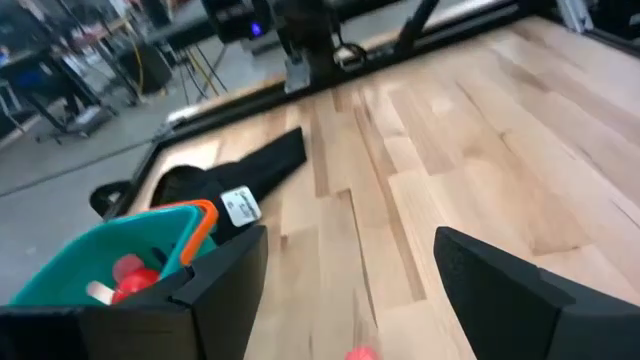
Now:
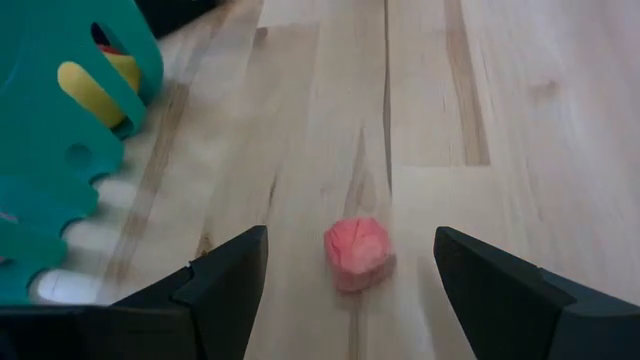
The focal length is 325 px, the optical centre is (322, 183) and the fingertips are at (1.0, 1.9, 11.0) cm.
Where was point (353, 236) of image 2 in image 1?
[358, 357]
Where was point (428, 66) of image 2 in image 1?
[383, 242]
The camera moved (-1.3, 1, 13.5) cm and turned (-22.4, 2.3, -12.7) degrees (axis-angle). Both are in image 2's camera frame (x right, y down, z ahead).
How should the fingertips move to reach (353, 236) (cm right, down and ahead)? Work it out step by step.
In image 1: (358, 357)
Lens distortion: small
With the camera's turn undone = (358, 357) rotated by (22.4, -2.3, 12.7) degrees = (320, 218)
Shift in x = 320 - 353 = -33 px
Pixels from centre = 320 - 322 = -2 px
Depth = (focal length · move right - pixels from centre · move ahead) / shift = (325 · (-1.3) - (-2) · 13.5) / (-33) = (-422.5 - (-27)) / (-33) = -395.5 / (-33) = 12.0 cm
Right of the camera = (x - centre x) · depth / focal length = (353 - 322) · 12.0 / 325 = 1.1 cm
Down from the camera = (y - centre y) · depth / focal length = (236 - 183) · 12.0 / 325 = 2.0 cm
Offset = (right, down, depth) - fingertips = (1.1, 2.0, 12.0) - (1.0, 1.9, 11.0) = (0.1, 0.1, 1.0) cm
Would closing now pinch that exact spot? maybe
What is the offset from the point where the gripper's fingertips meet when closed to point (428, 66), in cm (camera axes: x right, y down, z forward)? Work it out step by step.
In image 1: (383, 242)
Lens distortion: small
With the camera's turn undone = (383, 242) rotated by (22.4, -2.3, 12.7) degrees = (369, 125)
Shift in x = 369 - 428 = -59 px
Pixels from centre = 369 - 322 = 47 px
Depth = (focal length · move right - pixels from centre · move ahead) / shift = (325 · (-1.3) - 47 · 13.5) / (-59) = (-422.5 - 634.5) / (-59) = -1057 / (-59) = 17.9 cm
Right of the camera = (x - centre x) · depth / focal length = (428 - 322) · 17.9 / 325 = 5.8 cm
Down from the camera = (y - centre y) · depth / focal length = (66 - 183) · 17.9 / 325 = -6.4 cm
Offset = (right, down, depth) - fingertips = (5.8, -6.4, 17.9) - (1.0, 1.9, 11.0) = (4.8, -8.3, 6.9) cm
Would closing now pinch that exact spot? no
